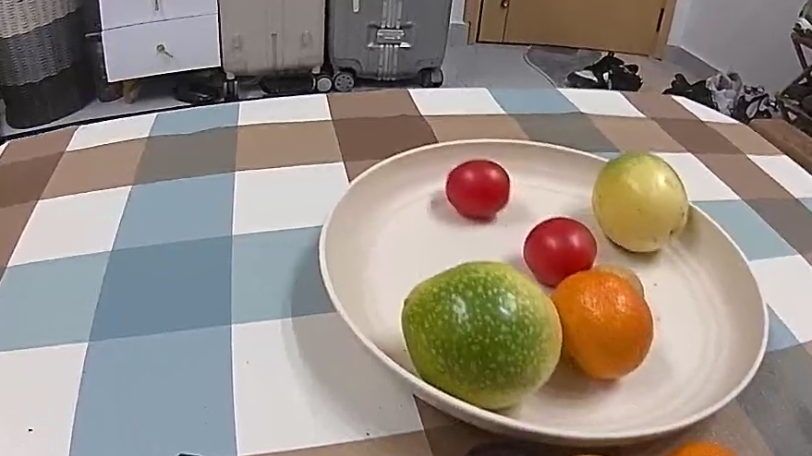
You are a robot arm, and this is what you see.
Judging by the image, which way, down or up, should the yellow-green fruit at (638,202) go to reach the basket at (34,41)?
up

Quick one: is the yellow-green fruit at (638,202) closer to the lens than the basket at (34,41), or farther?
closer

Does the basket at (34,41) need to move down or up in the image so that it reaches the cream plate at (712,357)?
down

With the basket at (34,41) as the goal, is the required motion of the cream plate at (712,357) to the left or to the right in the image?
left

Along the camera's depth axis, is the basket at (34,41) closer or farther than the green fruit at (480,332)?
farther

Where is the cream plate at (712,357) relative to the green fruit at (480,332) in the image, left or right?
right

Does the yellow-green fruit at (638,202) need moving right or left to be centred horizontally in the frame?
left

